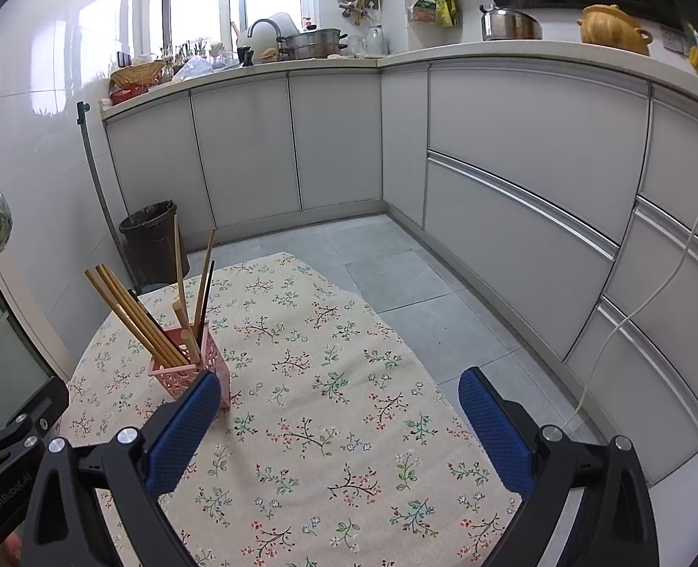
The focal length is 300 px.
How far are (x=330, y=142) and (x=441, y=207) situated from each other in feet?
1.91

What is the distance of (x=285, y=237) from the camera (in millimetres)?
1322

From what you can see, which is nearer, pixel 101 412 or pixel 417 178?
pixel 101 412

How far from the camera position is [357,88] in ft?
3.55

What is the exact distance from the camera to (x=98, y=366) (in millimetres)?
381

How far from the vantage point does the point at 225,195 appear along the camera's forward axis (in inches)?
46.18

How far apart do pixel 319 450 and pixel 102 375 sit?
412 millimetres

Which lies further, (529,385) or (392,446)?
(529,385)

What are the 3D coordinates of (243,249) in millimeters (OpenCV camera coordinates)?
(-468, -154, 1255)

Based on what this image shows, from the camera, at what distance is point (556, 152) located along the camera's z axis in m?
0.47

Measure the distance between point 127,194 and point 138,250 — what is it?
1.076 ft

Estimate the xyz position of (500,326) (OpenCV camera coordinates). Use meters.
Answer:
(0.463, 0.129, 0.812)

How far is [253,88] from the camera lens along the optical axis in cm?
95.5

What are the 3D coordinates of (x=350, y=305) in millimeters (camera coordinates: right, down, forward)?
(2, 38, 513)

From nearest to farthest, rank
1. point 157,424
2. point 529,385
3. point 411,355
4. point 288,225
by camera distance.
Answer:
point 157,424 < point 411,355 < point 529,385 < point 288,225

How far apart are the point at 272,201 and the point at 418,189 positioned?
2.112 ft

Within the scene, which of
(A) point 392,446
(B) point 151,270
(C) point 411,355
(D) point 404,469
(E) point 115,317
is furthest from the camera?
(B) point 151,270

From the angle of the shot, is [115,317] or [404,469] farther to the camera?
[115,317]

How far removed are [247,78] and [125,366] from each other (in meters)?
1.10

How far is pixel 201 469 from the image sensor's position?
0.27m

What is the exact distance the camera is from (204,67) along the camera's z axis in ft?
2.80

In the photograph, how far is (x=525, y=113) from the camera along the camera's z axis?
50.8 cm

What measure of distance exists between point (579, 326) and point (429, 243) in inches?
27.35
